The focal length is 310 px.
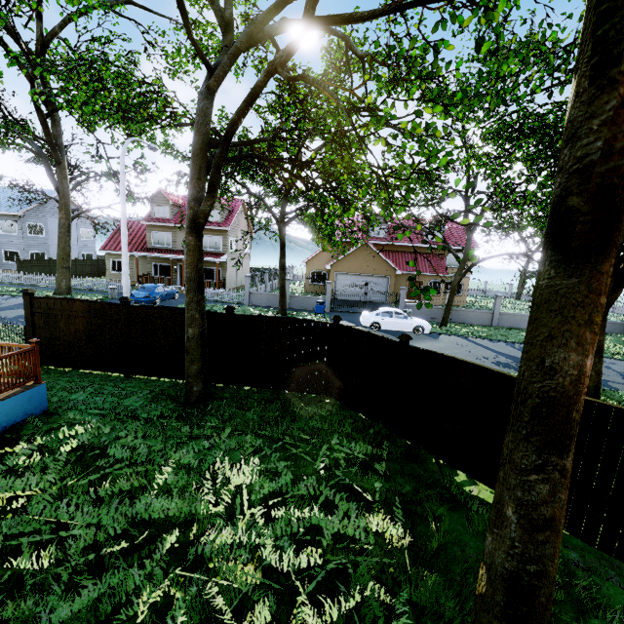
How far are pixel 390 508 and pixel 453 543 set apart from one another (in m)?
1.09

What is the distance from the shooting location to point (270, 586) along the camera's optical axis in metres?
4.34

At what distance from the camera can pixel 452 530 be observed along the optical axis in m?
5.46

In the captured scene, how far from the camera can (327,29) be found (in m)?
10.3

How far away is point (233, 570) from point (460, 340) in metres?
18.3

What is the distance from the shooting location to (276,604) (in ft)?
13.0

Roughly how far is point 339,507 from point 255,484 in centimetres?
179

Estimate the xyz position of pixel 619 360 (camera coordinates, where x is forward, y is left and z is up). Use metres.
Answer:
(17.67, -17.42, -2.73)

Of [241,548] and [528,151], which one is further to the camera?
[528,151]

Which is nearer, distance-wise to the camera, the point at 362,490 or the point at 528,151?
the point at 362,490

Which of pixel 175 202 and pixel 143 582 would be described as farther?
pixel 175 202

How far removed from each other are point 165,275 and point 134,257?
4108 mm

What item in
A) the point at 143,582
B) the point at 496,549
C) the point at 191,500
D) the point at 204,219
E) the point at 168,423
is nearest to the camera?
the point at 496,549

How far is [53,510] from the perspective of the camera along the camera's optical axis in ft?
15.9

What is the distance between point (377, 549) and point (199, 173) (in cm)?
875

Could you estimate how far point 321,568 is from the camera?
14.1 feet

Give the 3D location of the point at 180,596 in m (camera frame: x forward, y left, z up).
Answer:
(3.73, 1.57, -3.39)

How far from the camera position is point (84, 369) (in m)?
10.4

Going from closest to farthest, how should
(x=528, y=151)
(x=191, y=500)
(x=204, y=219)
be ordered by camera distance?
(x=191, y=500)
(x=204, y=219)
(x=528, y=151)

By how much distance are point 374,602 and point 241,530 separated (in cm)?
203

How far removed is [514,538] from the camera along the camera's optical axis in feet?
8.07

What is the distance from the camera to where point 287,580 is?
4.44 m

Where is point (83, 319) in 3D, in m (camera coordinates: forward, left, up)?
(10.12, 7.42, -0.24)
